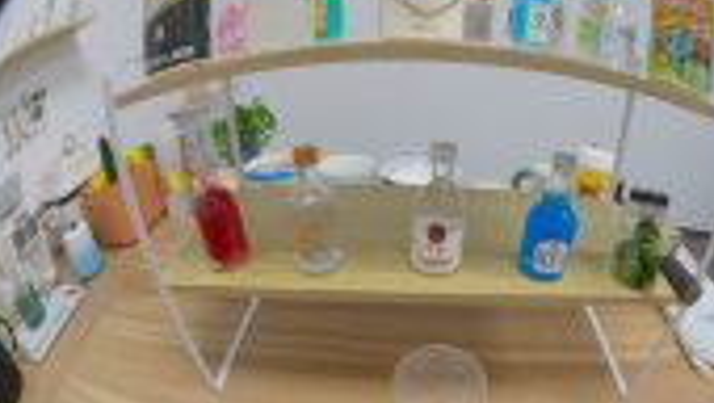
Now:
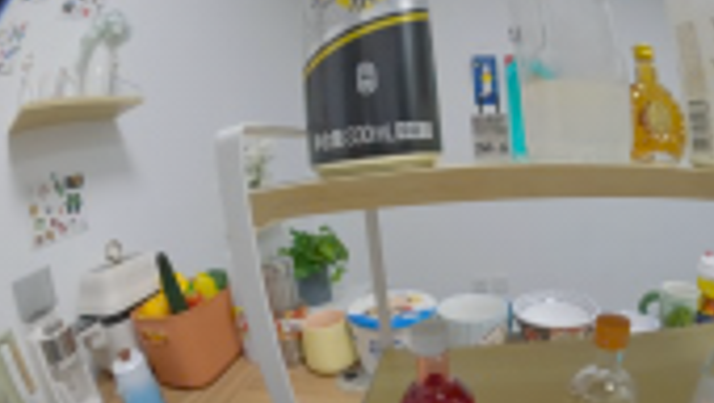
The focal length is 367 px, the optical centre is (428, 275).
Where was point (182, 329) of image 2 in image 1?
[118, 195]
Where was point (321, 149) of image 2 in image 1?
[149, 67]
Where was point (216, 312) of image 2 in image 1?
[145, 179]
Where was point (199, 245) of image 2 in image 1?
[141, 125]
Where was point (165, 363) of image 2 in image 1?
[104, 226]
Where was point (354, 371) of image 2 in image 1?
hidden
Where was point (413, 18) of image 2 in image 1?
out of view
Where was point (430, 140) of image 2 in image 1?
[195, 54]
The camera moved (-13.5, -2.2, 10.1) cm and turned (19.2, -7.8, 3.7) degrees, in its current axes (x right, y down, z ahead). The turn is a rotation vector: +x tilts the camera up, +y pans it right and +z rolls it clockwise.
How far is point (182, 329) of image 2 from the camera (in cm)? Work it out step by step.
In image 1: (118, 195)
Lens distortion: too large to triangulate
Depth by eye ≈ 49.9 cm
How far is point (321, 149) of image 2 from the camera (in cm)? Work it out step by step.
In image 1: (149, 67)
Lens distortion: too large to triangulate
Depth by eye ≈ 12.5 cm
